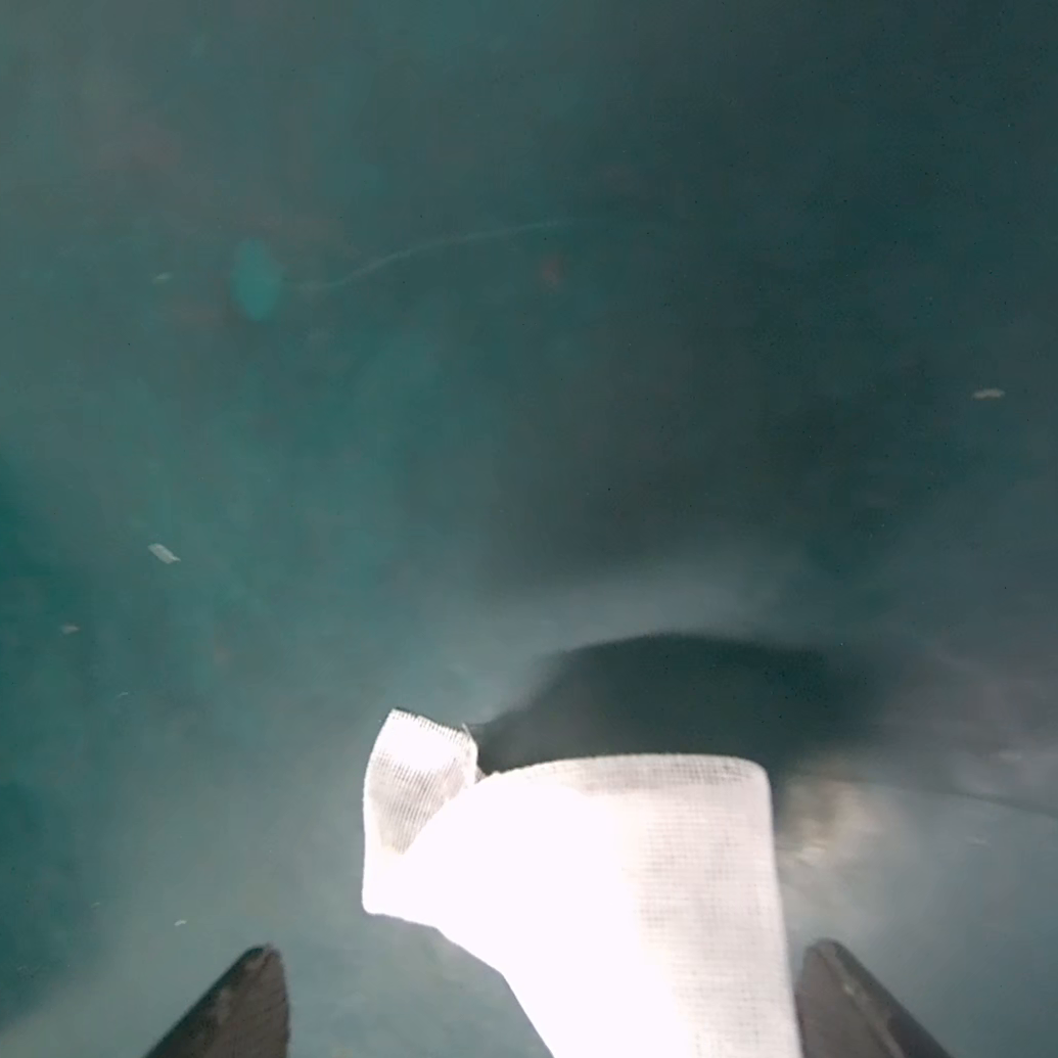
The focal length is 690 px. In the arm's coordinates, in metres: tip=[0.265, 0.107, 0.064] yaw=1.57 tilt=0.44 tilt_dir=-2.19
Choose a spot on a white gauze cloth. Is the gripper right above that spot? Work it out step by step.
White gauze cloth: at (593, 943)
Going straight down, the gripper lands at: (581, 891)
Gap right in the image ≈ 0.002 m
Gap up in the image ≈ -0.008 m
Image right, in the arm's axes = (cos(yaw), sin(yaw)) = (cos(1.57), sin(1.57)) = (0.001, 1.000)
Image up, in the arm's axes = (-sin(yaw), cos(yaw)) = (-1.000, 0.001)
Move = gap right × image right + gap up × image up = 0.002 × (0.001, 1.000) + (-0.008) × (-1.000, 0.001) = (0.008, 0.002) m
New position = tip + move = (0.265, 0.107) + (0.008, 0.002) = (0.273, 0.109) m
Length of the move = √(0.008² + 0.002²) = 0.008 m
Lined up (within 0.02 m)? 0.008 < 0.02, so yes
